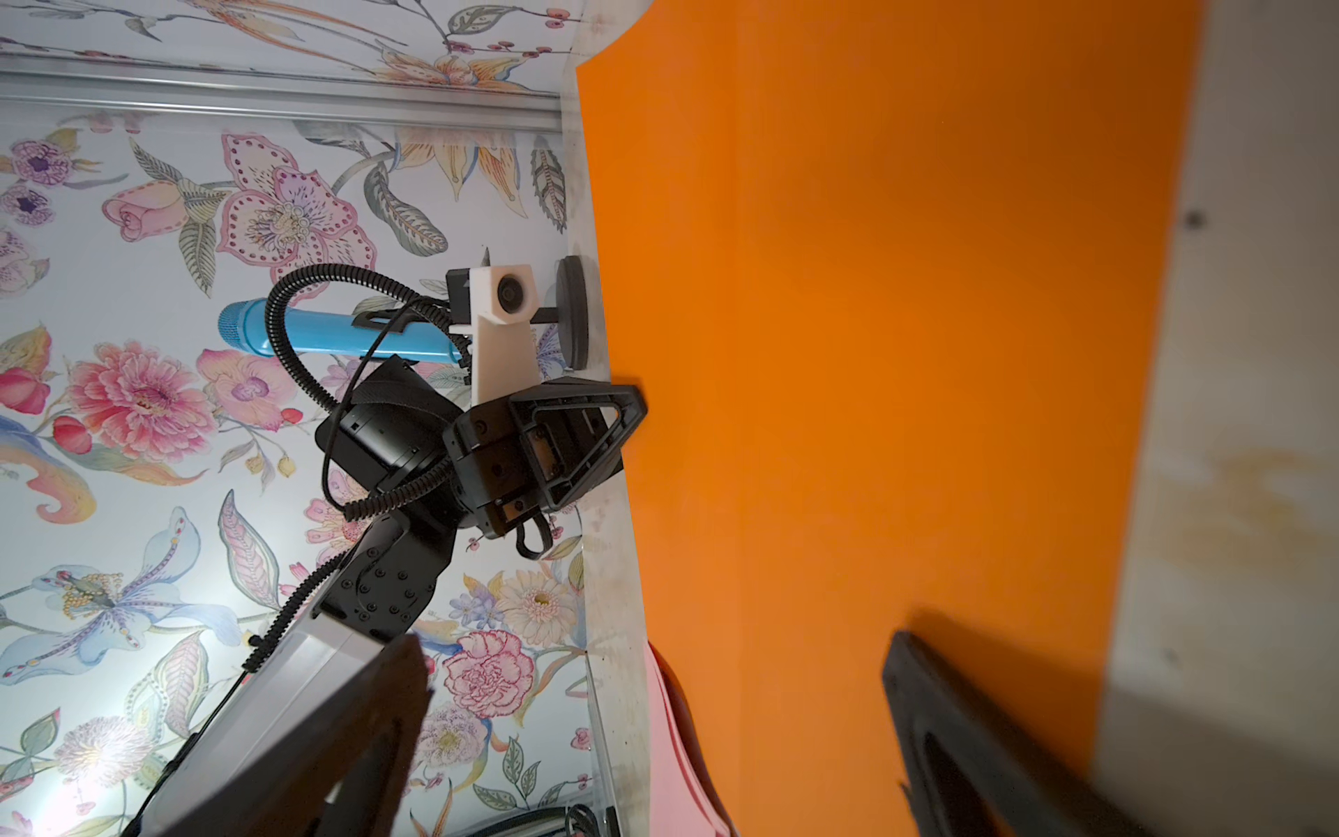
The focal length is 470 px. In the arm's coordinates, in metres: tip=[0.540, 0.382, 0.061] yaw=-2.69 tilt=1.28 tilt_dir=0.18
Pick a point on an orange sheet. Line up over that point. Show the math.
Orange sheet: pixel (881, 184)
Going straight down, the gripper lands at: (844, 626)
Gap right in the image ≈ 0.003 m
Gap up in the image ≈ 0.089 m
Image right, in the arm's axes = (cos(yaw), sin(yaw)) = (cos(-2.69), sin(-2.69)) = (-0.900, -0.436)
Image up, in the arm's axes = (-sin(yaw), cos(yaw)) = (0.436, -0.900)
Move = gap right * image right + gap up * image up = 0.003 * (-0.900, -0.436) + 0.089 * (0.436, -0.900) = (0.036, -0.081) m
New position = tip + move = (0.540, 0.382) + (0.036, -0.081) = (0.576, 0.301) m
Distance to move = sqrt(0.036^2 + (-0.081)^2) = 0.089 m
Lined up already (within 0.02 m)? 0.089 >= 0.02, so no
